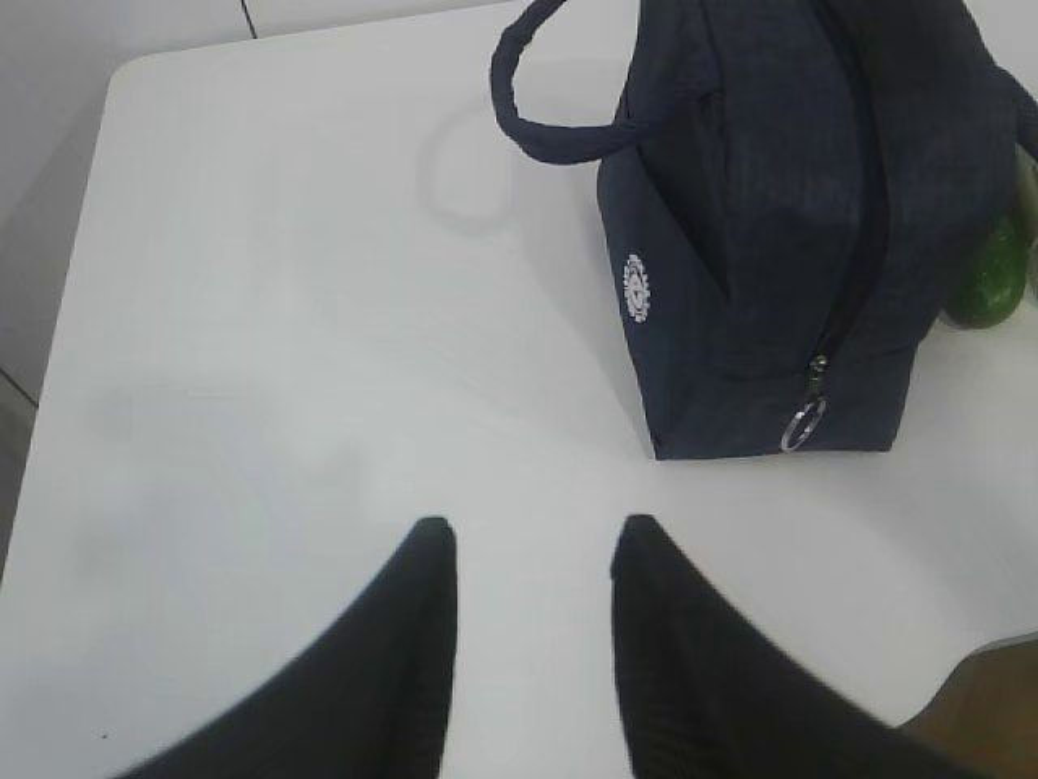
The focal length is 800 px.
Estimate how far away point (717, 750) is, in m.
0.065
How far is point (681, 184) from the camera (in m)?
0.324
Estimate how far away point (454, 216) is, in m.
0.526
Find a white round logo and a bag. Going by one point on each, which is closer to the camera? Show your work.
White round logo: pixel (636, 279), depth ≈ 39.1 cm
Bag: pixel (805, 174), depth ≈ 28.1 cm
Depths: 28.1 < 39.1
Closer: bag
